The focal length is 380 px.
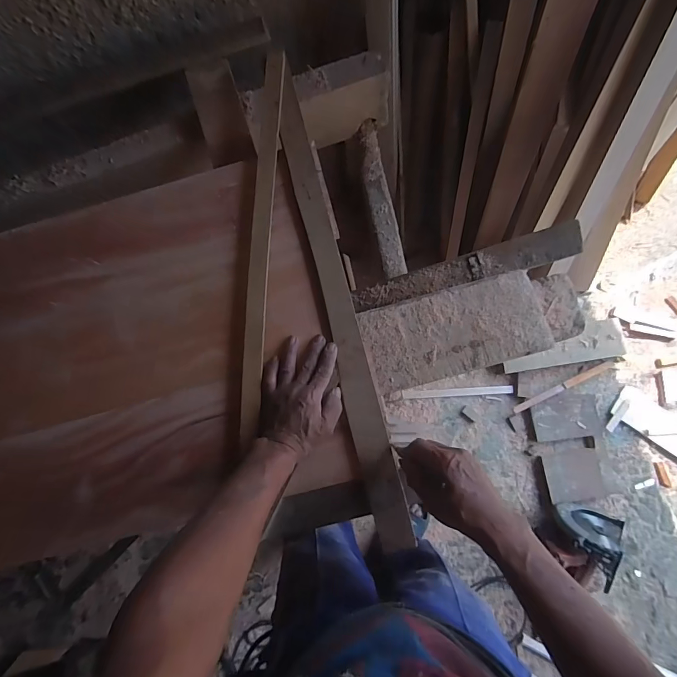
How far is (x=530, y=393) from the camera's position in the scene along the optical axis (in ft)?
4.016

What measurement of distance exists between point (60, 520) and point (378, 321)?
1.878 feet

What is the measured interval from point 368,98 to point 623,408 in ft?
3.906

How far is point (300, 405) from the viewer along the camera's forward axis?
20.07 inches

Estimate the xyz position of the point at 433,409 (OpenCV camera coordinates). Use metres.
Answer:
(0.317, 0.237, 1.267)

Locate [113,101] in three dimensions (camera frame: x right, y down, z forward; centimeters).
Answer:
(-47.2, -49.8, 80.5)

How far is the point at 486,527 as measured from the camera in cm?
39.0

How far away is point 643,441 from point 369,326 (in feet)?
3.709

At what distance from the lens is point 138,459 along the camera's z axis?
56.9 cm

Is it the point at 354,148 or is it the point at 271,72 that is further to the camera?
the point at 354,148

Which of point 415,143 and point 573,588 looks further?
point 415,143

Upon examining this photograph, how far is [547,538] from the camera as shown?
113.6cm

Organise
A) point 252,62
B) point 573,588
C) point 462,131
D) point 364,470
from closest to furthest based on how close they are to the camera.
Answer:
point 573,588
point 364,470
point 252,62
point 462,131

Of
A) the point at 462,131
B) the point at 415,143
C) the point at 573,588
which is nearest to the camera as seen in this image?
the point at 573,588

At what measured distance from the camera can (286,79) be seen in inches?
23.95

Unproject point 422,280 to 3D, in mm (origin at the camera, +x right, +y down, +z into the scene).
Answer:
(157, -107, 711)

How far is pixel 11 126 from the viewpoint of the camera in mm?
779

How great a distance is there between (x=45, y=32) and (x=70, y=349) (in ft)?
1.789

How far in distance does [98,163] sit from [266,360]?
50.8 cm

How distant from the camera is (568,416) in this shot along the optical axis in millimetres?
1202

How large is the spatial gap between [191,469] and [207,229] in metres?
0.363

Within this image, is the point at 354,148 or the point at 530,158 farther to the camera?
the point at 354,148

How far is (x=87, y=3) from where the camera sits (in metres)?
0.631
